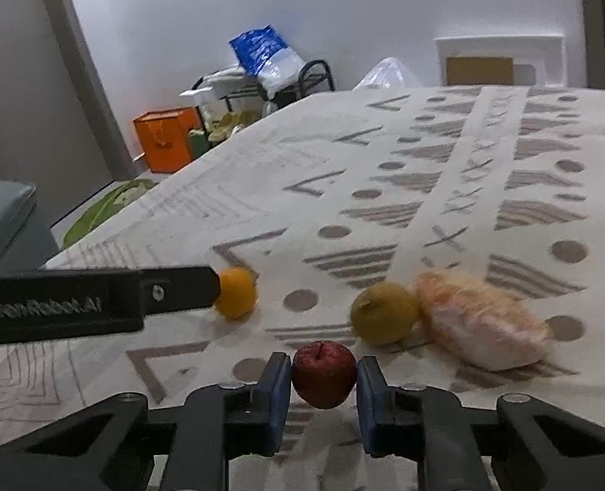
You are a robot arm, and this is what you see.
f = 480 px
(1) Estimate how far from the lens the point at (277, 275) is. Answer in a sentence.
Solution: The camera sees the point at (277, 275) at a depth of 25.7cm.
(2) Estimate how far from the lens the point at (139, 169) is. Answer in a sentence.
Solution: The camera sees the point at (139, 169) at a depth of 272.0cm.
(3) Estimate how far from the lens the point at (445, 404) is. Answer in a sentence.
Solution: The camera sees the point at (445, 404) at a depth of 8.9cm.
(4) Estimate how far from the lens the point at (340, 133) is. Answer in a sentence.
Solution: The camera sees the point at (340, 133) at a depth of 41.9cm.
(5) Estimate how far from the lens the point at (337, 201) is. Answer in a sentence.
Solution: The camera sees the point at (337, 201) at a depth of 30.1cm.
(6) Estimate how far from the lens the point at (510, 437) is. Answer in a sentence.
Solution: The camera sees the point at (510, 437) at a depth of 7.7cm.
(7) What's the range from the camera to the point at (89, 81)? Answer in a sentence.
Solution: In camera coordinates, the point at (89, 81) has a depth of 237.1cm.
